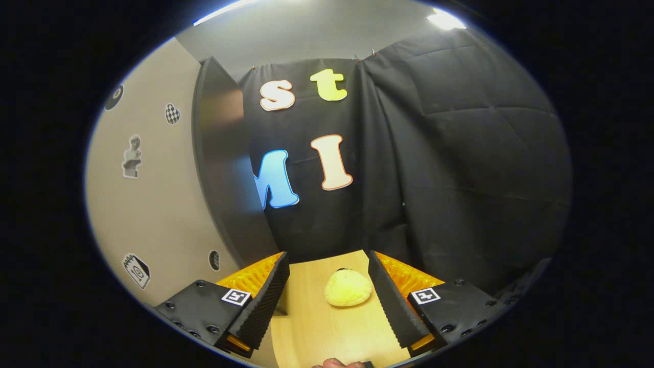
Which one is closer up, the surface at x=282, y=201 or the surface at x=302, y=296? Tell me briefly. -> Looks like the surface at x=302, y=296.
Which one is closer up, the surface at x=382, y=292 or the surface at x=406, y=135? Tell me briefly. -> Looks like the surface at x=382, y=292.
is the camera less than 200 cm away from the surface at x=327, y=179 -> yes
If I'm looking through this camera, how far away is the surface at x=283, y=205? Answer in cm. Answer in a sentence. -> It's 79.1 cm away.
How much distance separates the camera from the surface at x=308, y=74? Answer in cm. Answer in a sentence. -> I'd estimate 76.0 cm.
